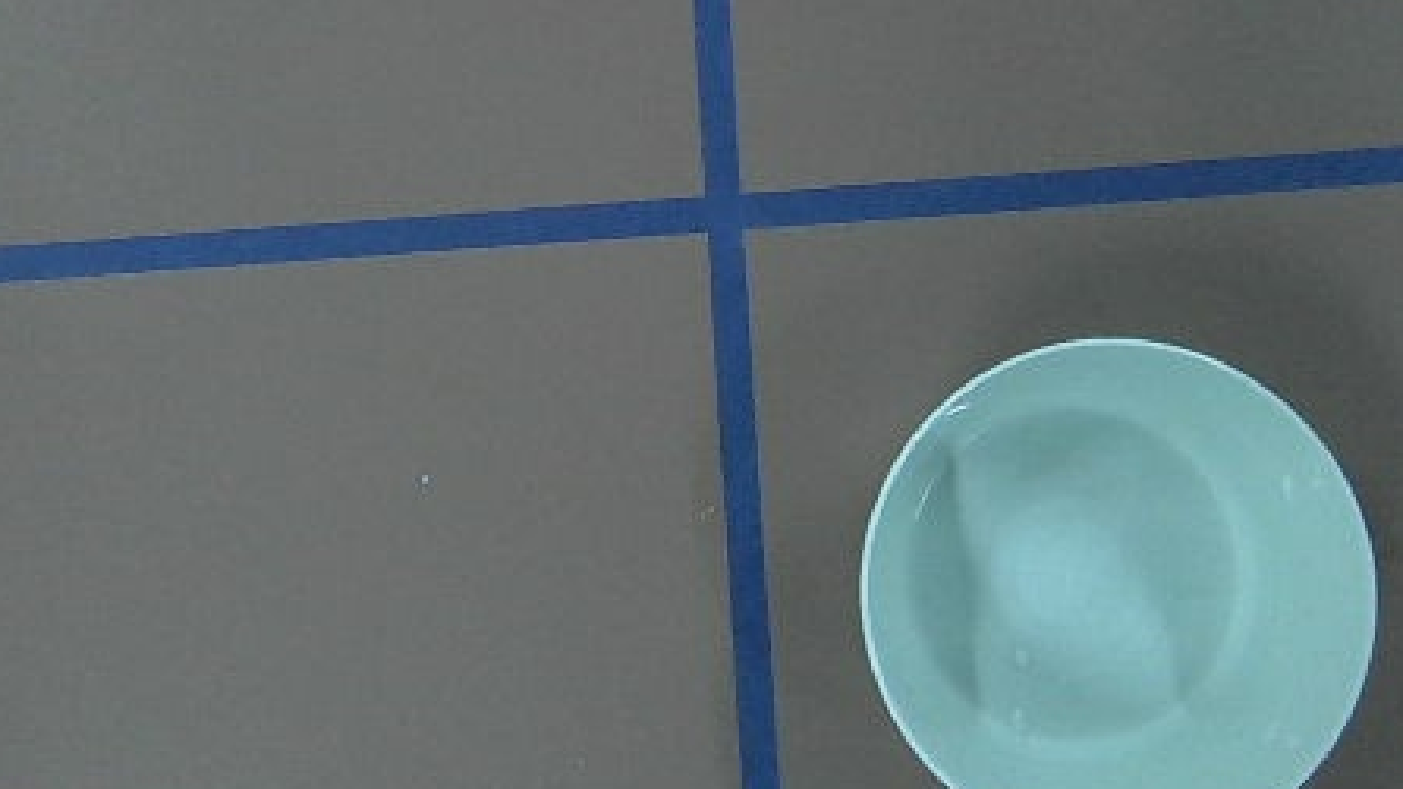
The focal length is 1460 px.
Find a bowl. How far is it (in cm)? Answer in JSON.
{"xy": [1124, 601], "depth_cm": 38.3}
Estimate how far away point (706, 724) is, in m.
0.39
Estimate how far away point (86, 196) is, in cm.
40.9
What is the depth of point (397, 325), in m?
0.40
